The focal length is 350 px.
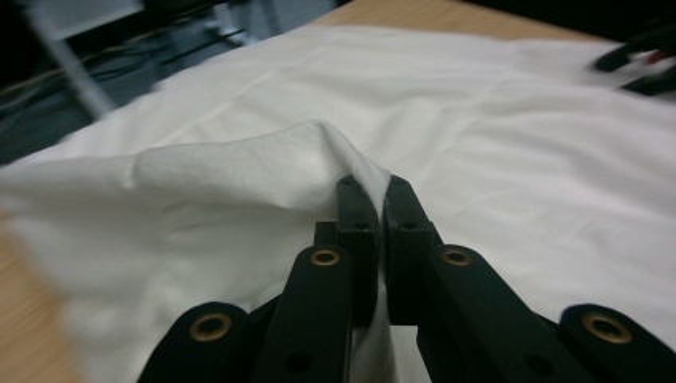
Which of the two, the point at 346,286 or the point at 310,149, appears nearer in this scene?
the point at 346,286

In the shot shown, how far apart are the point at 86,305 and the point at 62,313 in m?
0.034

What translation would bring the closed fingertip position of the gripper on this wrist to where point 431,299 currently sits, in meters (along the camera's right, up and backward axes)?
(0.009, -0.020, 0.040)

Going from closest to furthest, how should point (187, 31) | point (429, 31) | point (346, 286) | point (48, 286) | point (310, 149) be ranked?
point (346, 286), point (310, 149), point (48, 286), point (429, 31), point (187, 31)

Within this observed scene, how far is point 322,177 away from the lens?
0.134 m

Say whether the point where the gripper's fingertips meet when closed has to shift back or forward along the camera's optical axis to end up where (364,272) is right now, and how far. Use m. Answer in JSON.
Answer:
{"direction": "back", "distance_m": 0.030}

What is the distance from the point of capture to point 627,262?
0.222 meters

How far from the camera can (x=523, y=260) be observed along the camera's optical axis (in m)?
0.229

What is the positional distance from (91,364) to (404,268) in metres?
0.247

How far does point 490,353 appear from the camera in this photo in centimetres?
4.9

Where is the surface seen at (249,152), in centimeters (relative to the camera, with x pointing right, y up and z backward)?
(-4.0, 1.8, -15.5)

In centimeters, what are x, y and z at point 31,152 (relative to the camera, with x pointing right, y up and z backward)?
(-124.7, 16.0, -139.3)

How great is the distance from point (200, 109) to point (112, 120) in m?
0.096

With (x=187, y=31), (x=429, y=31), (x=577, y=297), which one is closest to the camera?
(x=577, y=297)

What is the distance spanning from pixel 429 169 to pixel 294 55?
0.272m

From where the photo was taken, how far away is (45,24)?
137.3 centimetres

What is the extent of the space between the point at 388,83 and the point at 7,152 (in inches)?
68.51

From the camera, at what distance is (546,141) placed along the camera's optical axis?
0.975 feet

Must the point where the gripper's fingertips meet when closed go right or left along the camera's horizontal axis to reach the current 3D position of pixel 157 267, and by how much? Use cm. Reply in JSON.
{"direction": "left", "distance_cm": 13.2}

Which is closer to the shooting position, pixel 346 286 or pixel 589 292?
pixel 346 286

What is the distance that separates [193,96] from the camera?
15.89 inches

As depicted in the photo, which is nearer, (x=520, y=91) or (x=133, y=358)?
(x=133, y=358)

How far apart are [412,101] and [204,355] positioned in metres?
0.342

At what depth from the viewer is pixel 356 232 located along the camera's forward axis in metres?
0.079

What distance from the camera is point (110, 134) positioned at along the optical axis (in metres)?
0.363

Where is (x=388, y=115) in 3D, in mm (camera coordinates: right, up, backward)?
(51, 77, -350)

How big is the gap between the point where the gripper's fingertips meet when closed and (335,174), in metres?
0.025
